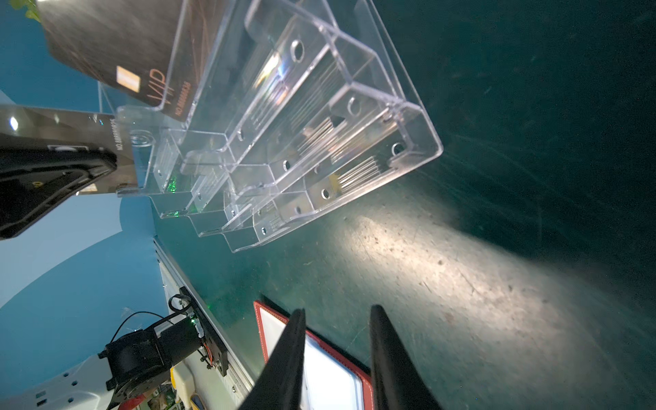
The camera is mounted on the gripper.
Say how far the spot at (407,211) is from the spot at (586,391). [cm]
9.5
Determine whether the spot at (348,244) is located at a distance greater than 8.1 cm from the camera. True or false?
True
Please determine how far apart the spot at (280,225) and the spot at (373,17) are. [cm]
15.7
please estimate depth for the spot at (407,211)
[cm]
12.6
